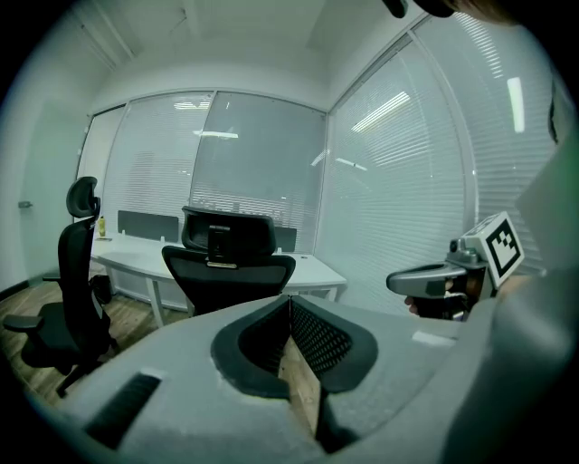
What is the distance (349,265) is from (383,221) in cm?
37.6

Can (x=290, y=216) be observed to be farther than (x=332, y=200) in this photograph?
Yes

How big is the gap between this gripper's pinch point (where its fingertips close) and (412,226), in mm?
673

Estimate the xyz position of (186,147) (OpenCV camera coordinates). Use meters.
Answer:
(-0.982, -0.788, 1.004)

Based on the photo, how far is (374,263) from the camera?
0.687 m

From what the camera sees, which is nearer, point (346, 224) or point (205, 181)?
point (346, 224)

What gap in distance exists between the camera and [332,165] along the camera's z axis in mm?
1181

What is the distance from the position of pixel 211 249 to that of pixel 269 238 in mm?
195

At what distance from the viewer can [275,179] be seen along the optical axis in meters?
1.251

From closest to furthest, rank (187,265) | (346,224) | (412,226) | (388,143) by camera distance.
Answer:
(187,265)
(412,226)
(388,143)
(346,224)

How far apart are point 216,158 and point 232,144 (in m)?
0.194

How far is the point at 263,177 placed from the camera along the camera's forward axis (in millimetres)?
1223

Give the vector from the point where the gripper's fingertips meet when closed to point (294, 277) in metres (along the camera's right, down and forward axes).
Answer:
(0.021, 0.241, 0.701)

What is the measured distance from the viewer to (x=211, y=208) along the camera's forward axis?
1.138 meters

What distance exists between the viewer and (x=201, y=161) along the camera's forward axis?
1.064 metres

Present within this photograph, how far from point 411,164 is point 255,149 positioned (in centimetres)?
122.4

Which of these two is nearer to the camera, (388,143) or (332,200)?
(388,143)

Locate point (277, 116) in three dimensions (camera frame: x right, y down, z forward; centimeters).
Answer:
(-12.9, -117.8, 117.8)

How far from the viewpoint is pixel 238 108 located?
107.2 cm

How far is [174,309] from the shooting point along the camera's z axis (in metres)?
1.122

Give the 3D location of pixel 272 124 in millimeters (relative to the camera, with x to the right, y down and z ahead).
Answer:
(-172, -1065, 1179)

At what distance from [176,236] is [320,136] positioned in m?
1.784

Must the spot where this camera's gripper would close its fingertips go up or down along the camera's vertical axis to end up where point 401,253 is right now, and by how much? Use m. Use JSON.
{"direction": "down", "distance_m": 0.058}

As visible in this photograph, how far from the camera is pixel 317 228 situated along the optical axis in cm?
136.3

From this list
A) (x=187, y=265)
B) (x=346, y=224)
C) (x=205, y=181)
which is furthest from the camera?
(x=205, y=181)

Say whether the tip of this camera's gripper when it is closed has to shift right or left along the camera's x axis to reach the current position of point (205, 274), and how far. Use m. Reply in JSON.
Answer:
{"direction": "left", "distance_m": 0.318}

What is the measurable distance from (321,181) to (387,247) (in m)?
0.967
